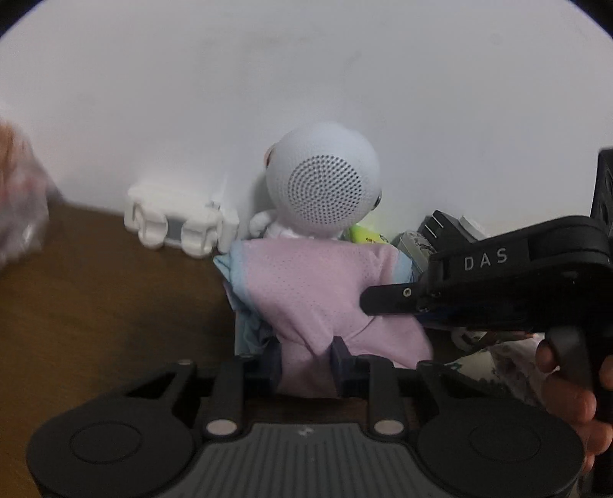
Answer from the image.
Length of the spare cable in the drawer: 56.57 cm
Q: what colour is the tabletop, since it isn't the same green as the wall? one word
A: Brown
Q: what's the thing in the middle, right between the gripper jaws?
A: folded pink and light blue cloth
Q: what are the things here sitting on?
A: They're on a brown table up against a pale wall.
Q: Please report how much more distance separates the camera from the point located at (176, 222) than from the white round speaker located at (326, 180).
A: 0.038 m
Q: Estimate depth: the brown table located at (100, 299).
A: 0.146 m
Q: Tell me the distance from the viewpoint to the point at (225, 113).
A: 0.189 m
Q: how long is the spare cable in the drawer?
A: 56.57 cm
